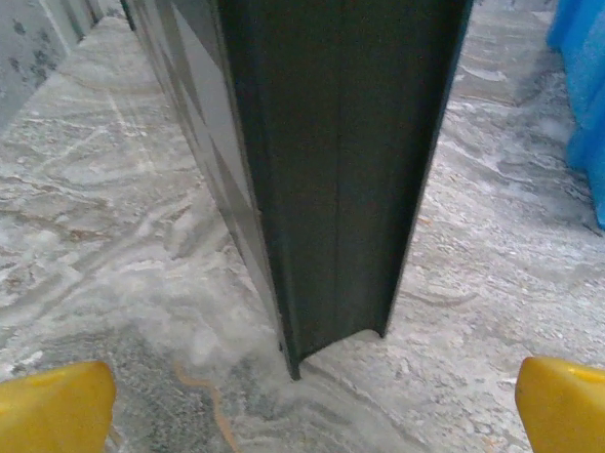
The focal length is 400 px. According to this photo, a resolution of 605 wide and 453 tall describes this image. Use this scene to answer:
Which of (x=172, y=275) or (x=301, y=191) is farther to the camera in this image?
(x=172, y=275)

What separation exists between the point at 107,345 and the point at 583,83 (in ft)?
0.95

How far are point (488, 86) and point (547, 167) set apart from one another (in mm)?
84

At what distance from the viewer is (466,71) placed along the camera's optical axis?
0.29 metres

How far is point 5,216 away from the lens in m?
0.23

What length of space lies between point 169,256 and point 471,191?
0.16m

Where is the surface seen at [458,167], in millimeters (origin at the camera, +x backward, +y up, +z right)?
(-229, 34, 89)

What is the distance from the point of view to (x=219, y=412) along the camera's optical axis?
0.498 ft

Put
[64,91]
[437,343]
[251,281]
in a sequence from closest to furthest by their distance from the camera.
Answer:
[437,343]
[251,281]
[64,91]

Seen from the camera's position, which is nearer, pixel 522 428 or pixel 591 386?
pixel 591 386

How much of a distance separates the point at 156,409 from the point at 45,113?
0.24 m

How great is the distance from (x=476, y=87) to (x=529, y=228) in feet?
0.41

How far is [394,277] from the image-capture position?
13.3 cm

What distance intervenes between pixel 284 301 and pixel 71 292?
129 mm

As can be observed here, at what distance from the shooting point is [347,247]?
11.3 cm

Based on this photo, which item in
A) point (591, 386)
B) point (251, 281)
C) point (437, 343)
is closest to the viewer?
point (591, 386)

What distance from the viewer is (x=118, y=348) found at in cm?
17.1

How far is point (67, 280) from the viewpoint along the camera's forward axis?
195 millimetres

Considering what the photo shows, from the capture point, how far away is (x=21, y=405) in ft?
0.23

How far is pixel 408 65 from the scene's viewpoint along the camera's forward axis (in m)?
0.07

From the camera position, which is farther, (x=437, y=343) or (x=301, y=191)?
(x=437, y=343)

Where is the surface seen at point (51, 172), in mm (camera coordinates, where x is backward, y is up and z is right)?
(-247, 33, -154)

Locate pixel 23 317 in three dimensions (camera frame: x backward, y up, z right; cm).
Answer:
(-18.3, -4.2, -12.8)
